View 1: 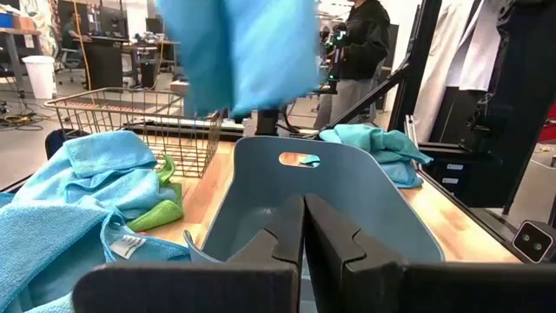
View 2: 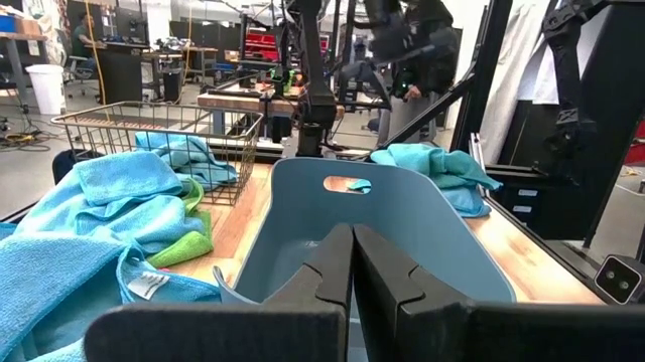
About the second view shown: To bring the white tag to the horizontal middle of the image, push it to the right.
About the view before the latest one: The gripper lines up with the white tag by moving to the left.
